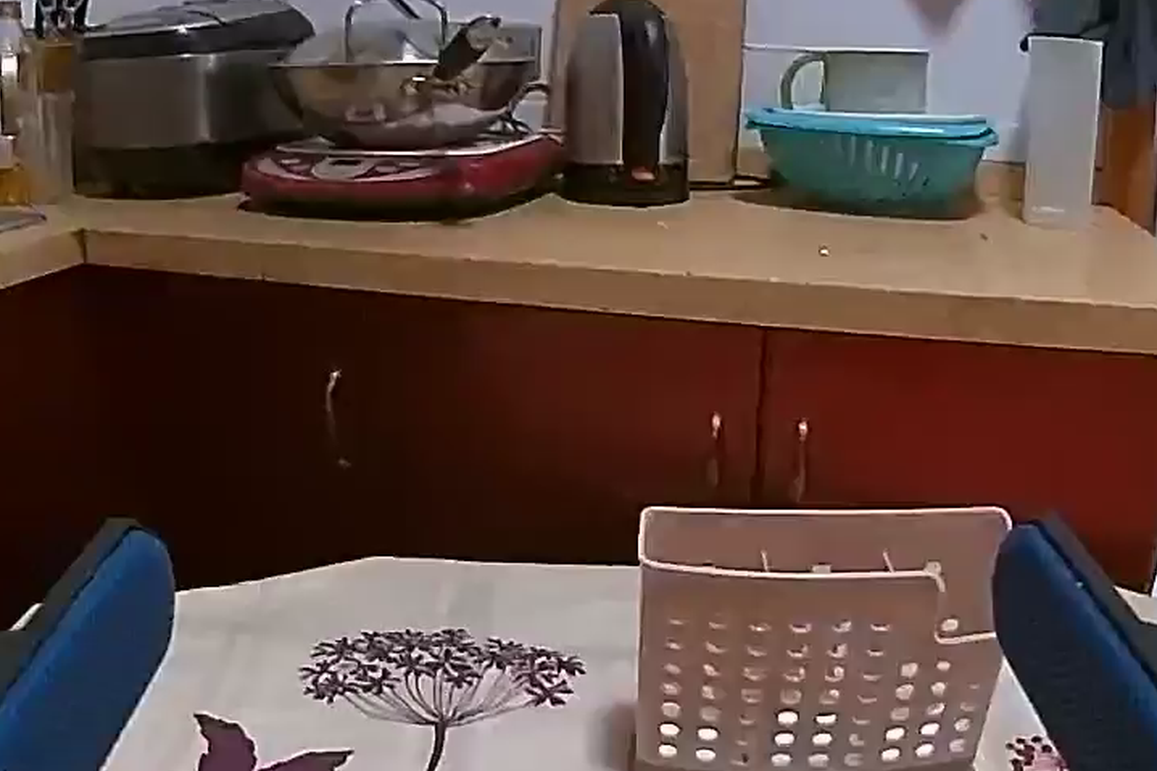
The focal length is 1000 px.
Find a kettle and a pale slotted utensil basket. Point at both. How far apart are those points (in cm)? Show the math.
Kettle: pixel (627, 58), depth ≈ 106.4 cm
Pale slotted utensil basket: pixel (814, 657), depth ≈ 42.2 cm
Difference across the image ≈ 40.0 cm
Depth difference = 106.4 − 42.2 = 64.2 cm
Distance = √(difference across the image² + depth difference²) = √(40.0² + 64.2²) = 75.6 cm
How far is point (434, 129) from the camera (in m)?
1.070
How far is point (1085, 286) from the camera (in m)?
0.760
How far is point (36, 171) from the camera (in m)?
1.114
